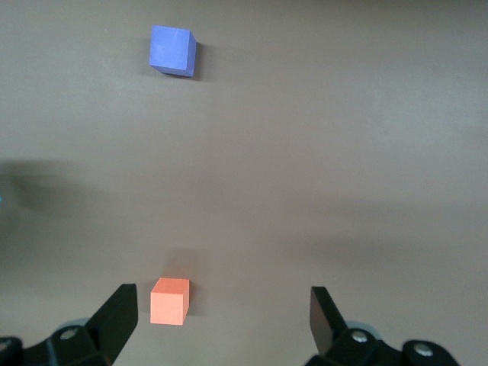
Is the blue block at [173, 45] on the gripper's right or left side?
=> left
How far forward of the tool tip is the blue block at [173, 45], along the tool axis?
=> about 32.7 cm
